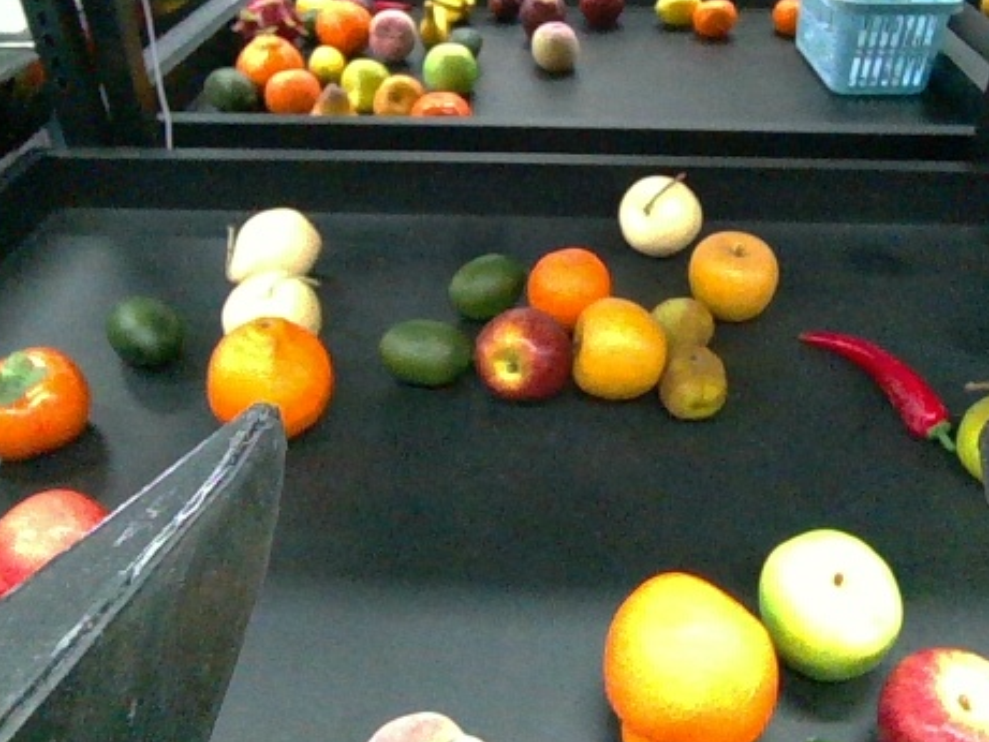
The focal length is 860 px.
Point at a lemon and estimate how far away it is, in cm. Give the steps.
Pixel: (618, 348)
Edges: (620, 299), (620, 399)
Size in pixels = 399 - 299 = 100 px
Actual size ~ 8.4 cm
Distance from the camera = focal length * actual size / size in pixels = 860 * 8.4 / 100 = 72.2 cm
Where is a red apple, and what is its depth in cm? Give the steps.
Pixel: (524, 352)
Edges: (475, 353), (571, 353)
Size in pixels = 571 - 475 = 96 px
Actual size ~ 8.0 cm
Distance from the camera = focal length * actual size / size in pixels = 860 * 8.0 / 96 = 71.7 cm
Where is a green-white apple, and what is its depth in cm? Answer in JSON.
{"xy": [831, 601], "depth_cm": 49.1}
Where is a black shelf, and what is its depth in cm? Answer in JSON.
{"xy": [513, 513], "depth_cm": 62.1}
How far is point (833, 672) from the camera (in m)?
0.490
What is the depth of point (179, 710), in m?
0.078
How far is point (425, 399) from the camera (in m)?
0.723
